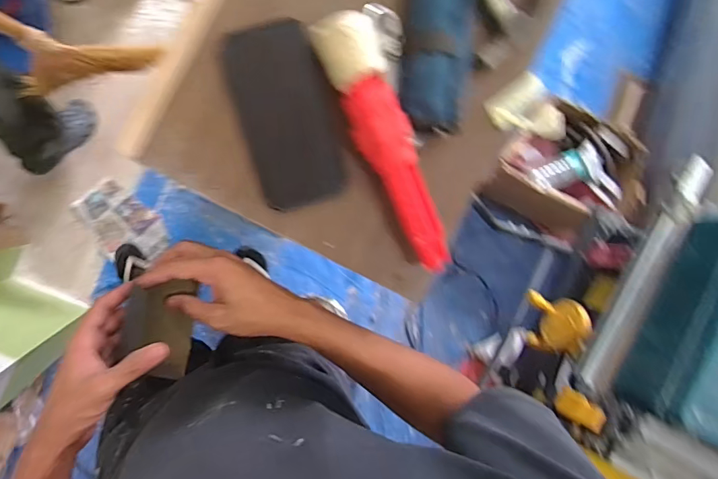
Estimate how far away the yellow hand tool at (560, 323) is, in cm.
93.9
